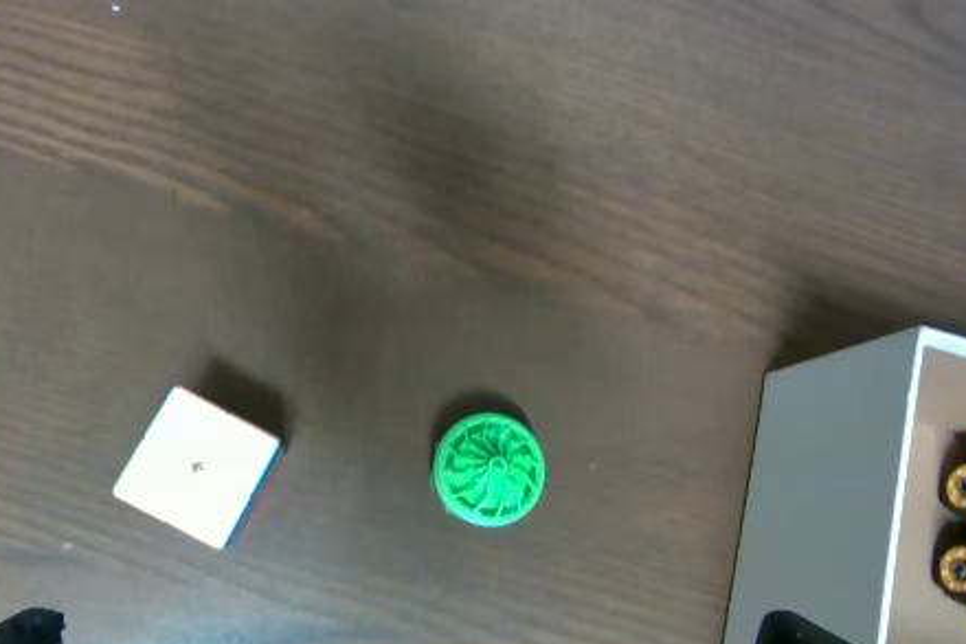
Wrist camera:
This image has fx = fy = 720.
Edge to edge, the green round toy at (488, 462) spans 5.2 cm.
